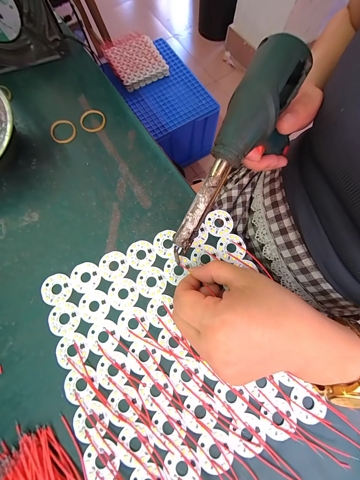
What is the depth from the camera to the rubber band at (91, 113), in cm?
23.9
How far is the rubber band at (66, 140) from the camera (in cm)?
23.6
